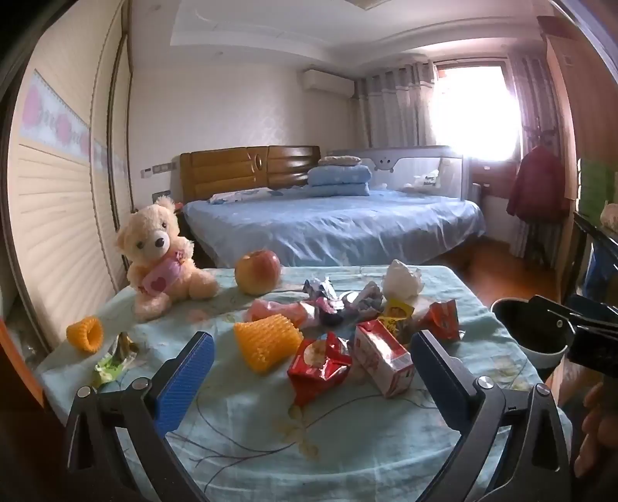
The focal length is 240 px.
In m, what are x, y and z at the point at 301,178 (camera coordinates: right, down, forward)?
(-0.138, -1.073, 2.841)

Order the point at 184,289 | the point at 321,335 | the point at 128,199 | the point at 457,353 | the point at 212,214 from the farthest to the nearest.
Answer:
the point at 128,199 → the point at 212,214 → the point at 184,289 → the point at 321,335 → the point at 457,353

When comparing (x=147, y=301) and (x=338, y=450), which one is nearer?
(x=338, y=450)

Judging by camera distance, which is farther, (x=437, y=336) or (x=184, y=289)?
(x=184, y=289)

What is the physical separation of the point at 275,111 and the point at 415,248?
8.363ft

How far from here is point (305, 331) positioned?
34.6 centimetres

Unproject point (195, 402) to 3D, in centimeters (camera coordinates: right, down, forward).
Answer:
(-13.4, 15.8, 21.5)

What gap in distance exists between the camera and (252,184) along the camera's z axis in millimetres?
2470

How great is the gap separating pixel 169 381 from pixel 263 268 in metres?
0.37

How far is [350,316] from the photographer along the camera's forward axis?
0.37 m

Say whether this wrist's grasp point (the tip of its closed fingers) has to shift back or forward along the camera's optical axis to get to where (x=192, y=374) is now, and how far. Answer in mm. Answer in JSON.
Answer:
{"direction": "back", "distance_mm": 48}

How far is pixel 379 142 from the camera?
288.3 cm

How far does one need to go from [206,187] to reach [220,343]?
7.498 ft

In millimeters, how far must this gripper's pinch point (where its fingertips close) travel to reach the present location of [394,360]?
138

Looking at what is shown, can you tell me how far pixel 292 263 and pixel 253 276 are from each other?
193 mm

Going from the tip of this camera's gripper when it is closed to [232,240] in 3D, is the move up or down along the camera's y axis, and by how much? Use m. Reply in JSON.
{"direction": "up", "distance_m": 0.118}

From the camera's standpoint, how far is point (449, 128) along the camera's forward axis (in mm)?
2153

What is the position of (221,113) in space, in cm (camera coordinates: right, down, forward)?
(-101.7, -168.9, 212.7)

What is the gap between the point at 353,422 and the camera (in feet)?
0.65

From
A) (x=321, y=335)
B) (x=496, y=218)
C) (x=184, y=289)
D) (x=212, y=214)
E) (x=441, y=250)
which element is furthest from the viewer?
(x=496, y=218)

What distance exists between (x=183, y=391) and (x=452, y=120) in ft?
10.44

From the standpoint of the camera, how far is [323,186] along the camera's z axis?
6.151 ft

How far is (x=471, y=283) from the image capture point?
1373 millimetres

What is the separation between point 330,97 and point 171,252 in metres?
3.48

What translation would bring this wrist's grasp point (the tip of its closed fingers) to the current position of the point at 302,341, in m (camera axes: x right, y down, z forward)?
(-0.013, 0.060, 0.153)

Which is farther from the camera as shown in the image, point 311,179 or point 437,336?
point 311,179

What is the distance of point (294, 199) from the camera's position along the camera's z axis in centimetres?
182.0
